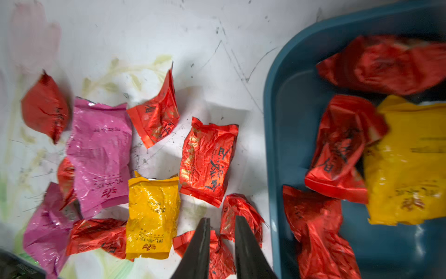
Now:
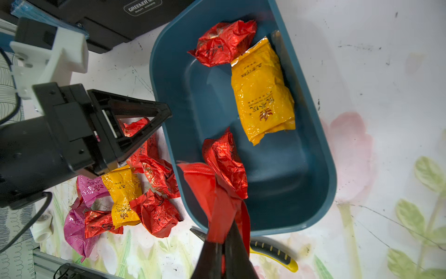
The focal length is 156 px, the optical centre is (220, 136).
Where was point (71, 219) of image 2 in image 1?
[42, 222]
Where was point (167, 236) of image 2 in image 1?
out of view
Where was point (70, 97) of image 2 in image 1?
moved
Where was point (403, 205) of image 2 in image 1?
out of view
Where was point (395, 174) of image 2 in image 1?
out of view
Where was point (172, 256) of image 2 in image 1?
out of view
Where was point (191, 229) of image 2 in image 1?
out of view
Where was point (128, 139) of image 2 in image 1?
moved
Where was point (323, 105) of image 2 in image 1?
out of view
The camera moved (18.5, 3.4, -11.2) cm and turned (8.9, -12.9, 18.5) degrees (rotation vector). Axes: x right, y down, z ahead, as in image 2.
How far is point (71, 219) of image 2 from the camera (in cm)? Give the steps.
Match in image 1: (42, 222)
Lens distortion: small, but non-square pixels can throw off triangulation
Estimated depth ≈ 33.4 cm
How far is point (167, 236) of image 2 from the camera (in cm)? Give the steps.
Match in image 1: out of view, so can't triangulate
Estimated depth ≈ 28.7 cm
